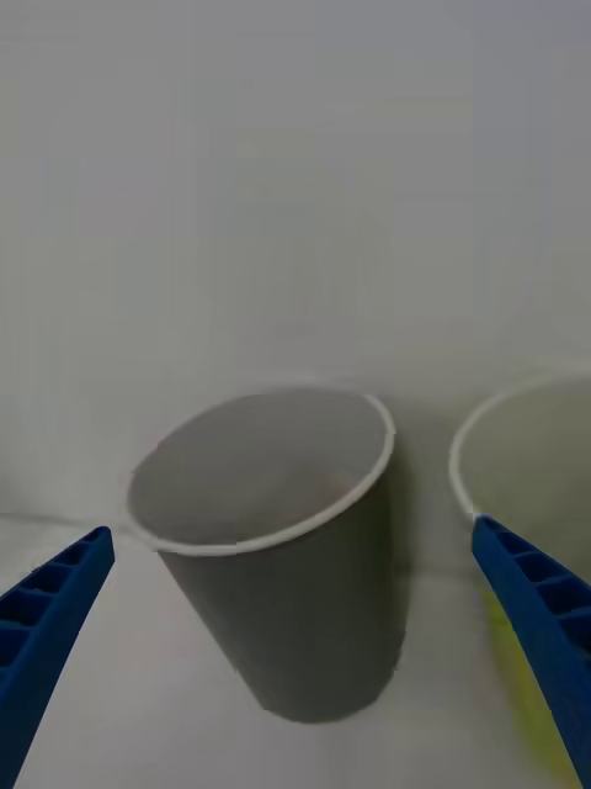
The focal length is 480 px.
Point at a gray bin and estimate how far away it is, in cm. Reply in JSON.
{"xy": [296, 617], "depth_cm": 32.1}
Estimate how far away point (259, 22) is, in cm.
30.7
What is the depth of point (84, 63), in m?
0.362
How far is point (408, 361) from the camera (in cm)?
38.5
